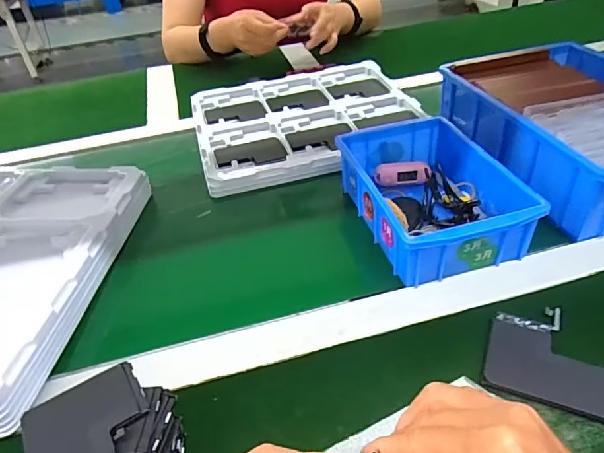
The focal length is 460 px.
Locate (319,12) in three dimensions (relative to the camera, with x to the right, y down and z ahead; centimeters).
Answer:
(3.0, -36.3, 77.3)

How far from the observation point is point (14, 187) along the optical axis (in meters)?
0.526

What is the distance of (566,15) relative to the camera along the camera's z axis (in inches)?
37.86

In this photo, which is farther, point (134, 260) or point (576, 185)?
point (134, 260)

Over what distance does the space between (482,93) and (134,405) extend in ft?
1.527

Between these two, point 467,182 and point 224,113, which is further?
point 224,113

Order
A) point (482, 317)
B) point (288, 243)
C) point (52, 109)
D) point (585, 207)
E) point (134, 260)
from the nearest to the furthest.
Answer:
point (482, 317)
point (585, 207)
point (134, 260)
point (288, 243)
point (52, 109)

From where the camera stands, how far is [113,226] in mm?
466

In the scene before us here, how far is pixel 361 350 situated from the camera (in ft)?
1.195

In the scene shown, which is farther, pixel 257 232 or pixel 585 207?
pixel 257 232

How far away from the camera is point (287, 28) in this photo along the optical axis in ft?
2.499

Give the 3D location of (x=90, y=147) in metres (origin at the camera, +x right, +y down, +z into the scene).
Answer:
(-0.308, -0.115, 0.664)

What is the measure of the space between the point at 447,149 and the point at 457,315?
0.707 feet

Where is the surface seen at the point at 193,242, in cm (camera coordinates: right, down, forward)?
(-12.0, 1.7, 50.6)

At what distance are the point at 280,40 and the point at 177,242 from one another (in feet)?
1.458

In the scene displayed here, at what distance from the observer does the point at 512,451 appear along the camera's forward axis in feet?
0.628

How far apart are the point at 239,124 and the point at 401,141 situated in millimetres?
243

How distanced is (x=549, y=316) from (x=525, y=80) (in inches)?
14.28

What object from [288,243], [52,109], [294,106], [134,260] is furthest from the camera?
[52,109]

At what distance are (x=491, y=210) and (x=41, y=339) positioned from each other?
0.416 m

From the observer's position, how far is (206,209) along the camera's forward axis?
1.757ft

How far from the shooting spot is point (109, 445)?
0.817 feet

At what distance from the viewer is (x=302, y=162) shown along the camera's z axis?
555 millimetres
